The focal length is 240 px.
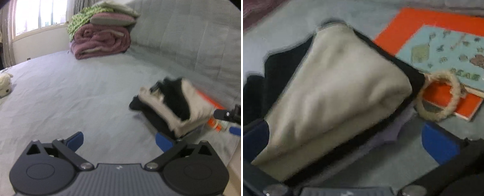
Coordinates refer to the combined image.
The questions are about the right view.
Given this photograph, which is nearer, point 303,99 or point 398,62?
point 303,99

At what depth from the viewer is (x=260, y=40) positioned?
0.716 metres

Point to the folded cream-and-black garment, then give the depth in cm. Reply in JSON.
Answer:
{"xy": [340, 83], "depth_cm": 23.9}

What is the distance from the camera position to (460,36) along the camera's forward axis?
32.1 cm

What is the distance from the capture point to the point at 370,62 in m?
0.254

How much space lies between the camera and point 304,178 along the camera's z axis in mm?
246

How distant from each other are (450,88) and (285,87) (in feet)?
0.661

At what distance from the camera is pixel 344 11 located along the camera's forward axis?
0.572m

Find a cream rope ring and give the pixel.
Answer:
(439, 96)

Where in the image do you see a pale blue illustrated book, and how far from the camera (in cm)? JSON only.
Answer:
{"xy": [464, 58], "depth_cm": 29.2}

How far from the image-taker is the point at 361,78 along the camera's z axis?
237 mm

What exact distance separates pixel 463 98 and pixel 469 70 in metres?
0.038

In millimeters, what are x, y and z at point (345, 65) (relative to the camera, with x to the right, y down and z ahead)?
(-21, -36, 264)

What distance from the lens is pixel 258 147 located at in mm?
119

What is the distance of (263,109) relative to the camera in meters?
0.233

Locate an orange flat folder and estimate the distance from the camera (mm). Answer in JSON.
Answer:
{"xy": [454, 26], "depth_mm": 348}

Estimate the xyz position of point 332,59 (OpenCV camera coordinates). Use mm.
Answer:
(-37, -46, 281)

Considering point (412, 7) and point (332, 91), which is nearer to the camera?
point (332, 91)

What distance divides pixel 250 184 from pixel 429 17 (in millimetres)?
405

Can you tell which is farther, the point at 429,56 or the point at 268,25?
the point at 268,25

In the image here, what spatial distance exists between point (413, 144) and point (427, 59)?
127 mm
